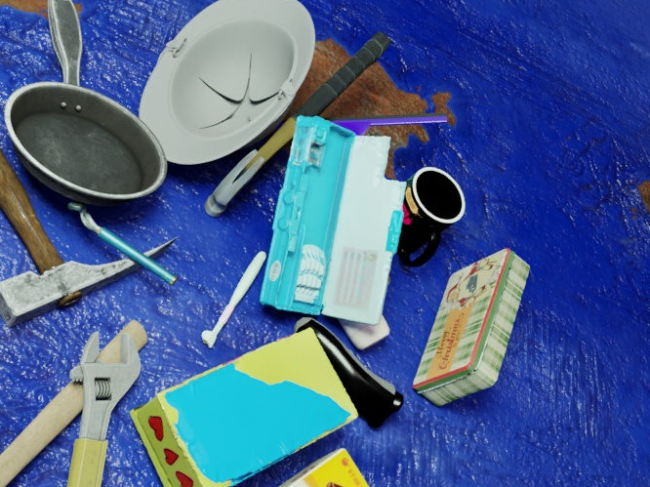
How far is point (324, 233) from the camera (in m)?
0.99
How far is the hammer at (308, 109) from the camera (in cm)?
111.8
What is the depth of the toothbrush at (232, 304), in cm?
106.7
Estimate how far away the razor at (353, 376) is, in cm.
107.4
